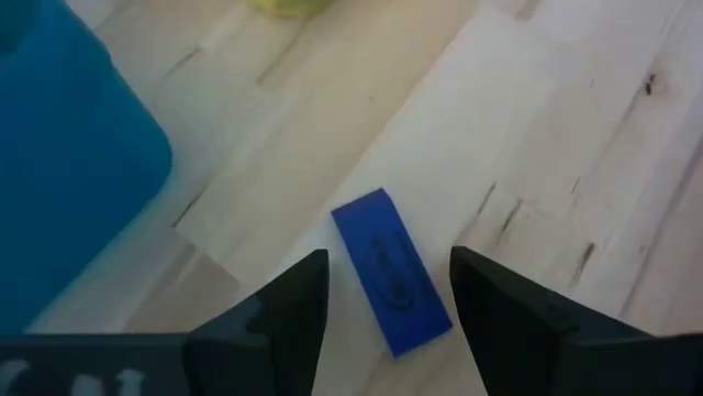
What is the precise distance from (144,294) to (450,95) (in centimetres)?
13.3

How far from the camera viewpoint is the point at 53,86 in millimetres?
75

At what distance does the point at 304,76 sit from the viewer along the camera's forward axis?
14.5cm

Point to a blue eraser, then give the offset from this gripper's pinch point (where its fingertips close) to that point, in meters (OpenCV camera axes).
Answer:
[392, 273], offset (0.002, 0.004, 0.002)

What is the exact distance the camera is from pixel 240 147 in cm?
13.6

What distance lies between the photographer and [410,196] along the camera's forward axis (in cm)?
12.7

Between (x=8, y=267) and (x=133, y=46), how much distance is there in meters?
0.104

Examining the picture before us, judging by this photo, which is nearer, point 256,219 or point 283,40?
point 256,219

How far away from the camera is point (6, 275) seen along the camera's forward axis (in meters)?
0.094

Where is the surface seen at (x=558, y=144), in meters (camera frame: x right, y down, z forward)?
(0.075, -0.021, 0.131)

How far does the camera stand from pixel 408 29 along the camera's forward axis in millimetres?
151

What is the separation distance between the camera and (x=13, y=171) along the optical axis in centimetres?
7.8

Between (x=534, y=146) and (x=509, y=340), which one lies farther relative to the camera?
(x=534, y=146)

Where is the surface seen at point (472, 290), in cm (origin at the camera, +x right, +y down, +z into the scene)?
(2.9, 2.2, 8.9)

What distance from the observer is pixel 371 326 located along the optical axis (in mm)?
114

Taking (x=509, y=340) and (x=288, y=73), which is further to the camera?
(x=288, y=73)

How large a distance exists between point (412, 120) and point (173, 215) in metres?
0.095
